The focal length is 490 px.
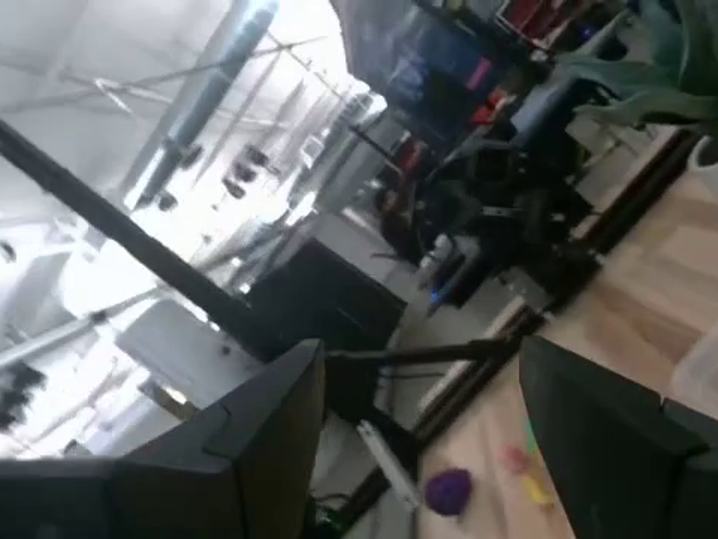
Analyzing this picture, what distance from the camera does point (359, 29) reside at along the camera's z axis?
126.6cm

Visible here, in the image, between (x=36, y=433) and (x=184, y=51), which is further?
(x=36, y=433)

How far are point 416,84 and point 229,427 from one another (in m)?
1.333

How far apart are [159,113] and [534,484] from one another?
4151 millimetres

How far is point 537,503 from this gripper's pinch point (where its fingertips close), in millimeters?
431

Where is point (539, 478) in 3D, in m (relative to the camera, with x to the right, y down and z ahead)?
(0.181, 0.210, 0.478)

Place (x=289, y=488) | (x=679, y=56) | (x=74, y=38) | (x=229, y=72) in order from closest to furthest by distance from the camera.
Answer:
(x=289, y=488) → (x=679, y=56) → (x=74, y=38) → (x=229, y=72)

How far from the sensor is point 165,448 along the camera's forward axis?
62 millimetres

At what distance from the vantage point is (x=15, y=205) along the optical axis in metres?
3.516

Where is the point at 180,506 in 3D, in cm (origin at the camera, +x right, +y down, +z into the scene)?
(-1.7, 2.2, 4.6)

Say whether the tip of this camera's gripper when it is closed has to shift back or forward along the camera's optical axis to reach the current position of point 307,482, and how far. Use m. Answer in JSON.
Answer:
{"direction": "back", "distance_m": 0.019}

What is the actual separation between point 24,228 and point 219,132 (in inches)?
64.30

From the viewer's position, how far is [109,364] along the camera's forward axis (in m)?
4.332

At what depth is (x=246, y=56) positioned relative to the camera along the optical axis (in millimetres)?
3746

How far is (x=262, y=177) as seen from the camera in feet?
14.736

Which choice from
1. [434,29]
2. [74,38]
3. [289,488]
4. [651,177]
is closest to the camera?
[289,488]

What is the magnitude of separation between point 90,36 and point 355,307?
3025 millimetres

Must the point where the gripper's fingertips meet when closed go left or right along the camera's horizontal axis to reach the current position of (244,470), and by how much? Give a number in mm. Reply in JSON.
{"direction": "left", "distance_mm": 29}

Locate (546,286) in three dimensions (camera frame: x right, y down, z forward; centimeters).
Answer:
(27.6, 2.5, 70.3)

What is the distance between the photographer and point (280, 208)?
4.540 meters

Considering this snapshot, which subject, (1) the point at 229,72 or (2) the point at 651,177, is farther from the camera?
(1) the point at 229,72

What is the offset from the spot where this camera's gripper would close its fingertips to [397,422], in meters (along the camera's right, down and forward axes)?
(0.048, 0.231, 0.681)

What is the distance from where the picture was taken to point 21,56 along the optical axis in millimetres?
2848

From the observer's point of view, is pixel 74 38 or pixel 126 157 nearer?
pixel 74 38

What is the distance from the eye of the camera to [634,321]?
51.4 centimetres

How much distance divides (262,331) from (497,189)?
40.6cm

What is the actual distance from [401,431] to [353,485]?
177mm
